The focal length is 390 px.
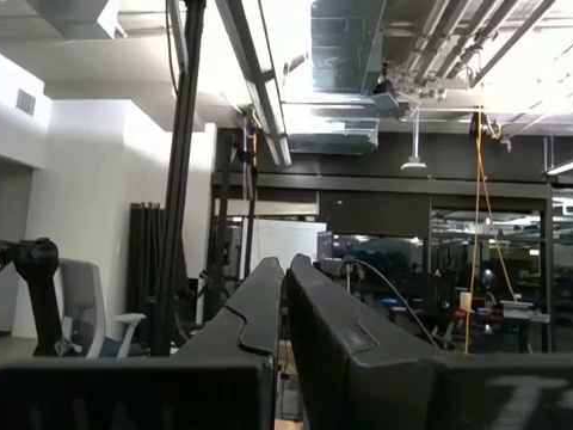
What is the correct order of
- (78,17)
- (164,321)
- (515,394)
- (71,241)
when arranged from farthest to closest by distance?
(71,241) > (78,17) > (164,321) > (515,394)

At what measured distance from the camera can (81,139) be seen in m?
3.756

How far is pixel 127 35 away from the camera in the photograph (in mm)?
2894

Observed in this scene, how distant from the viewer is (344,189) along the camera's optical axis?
442.3cm

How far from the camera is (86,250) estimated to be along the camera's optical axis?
358.2cm

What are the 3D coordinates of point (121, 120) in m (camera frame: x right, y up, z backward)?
(-1.647, 0.945, -3.739)

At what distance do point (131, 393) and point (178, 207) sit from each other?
86.0 centimetres

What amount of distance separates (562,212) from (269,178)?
10.050 ft

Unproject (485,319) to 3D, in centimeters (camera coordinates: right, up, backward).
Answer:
(180.3, -95.3, -369.7)

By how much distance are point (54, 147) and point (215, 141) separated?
5.433 ft

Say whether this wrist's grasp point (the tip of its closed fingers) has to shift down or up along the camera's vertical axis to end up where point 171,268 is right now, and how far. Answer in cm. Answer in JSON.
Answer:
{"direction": "down", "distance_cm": 9.9}

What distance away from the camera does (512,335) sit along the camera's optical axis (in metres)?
3.697

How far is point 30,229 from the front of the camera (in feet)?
12.030

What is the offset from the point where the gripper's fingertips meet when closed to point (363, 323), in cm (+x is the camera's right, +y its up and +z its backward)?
(1.2, -0.1, 4.0)

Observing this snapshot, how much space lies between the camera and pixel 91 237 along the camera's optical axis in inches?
141.61

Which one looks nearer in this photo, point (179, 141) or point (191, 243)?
point (179, 141)

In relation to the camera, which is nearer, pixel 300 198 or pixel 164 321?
pixel 164 321

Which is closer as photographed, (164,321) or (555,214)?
(164,321)

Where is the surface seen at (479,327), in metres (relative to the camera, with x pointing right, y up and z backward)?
(1.757, -1.034, -3.710)

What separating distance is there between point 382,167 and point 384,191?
0.899ft

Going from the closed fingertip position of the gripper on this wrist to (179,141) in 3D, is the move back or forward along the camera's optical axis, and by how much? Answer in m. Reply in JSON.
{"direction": "forward", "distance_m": 0.757}

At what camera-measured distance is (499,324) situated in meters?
3.688

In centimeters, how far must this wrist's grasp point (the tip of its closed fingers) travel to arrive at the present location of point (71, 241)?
408.7

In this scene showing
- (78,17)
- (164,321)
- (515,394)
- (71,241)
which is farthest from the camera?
(71,241)

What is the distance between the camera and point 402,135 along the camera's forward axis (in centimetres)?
444.6

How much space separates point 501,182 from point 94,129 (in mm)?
4259

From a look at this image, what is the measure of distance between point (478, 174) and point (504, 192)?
12.50 inches
